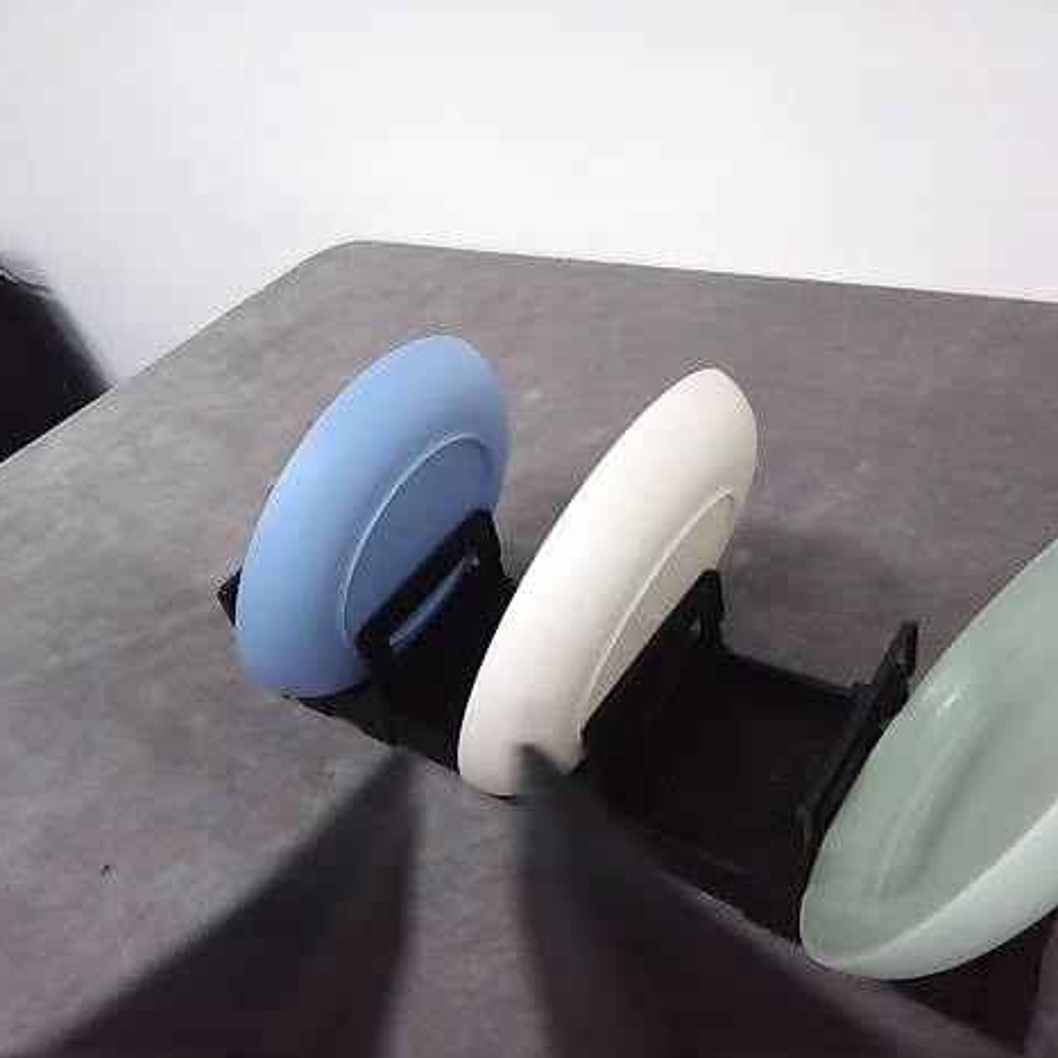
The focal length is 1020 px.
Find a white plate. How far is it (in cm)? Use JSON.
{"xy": [653, 517], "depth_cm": 36.3}
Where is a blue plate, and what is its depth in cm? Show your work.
Location: (402, 458)
Edge pixels: (249, 668), (484, 360)
Span in pixels = sqrt((484 - 249)^2 + (668 - 360)^2) = 387 px
True span ≈ 18.5 cm
Distance from the camera = focal length * true span / span in pixels = 1020 * 18.5 / 387 = 48.8 cm
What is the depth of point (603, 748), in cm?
42.8
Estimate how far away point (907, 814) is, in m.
0.405
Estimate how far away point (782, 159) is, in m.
0.743
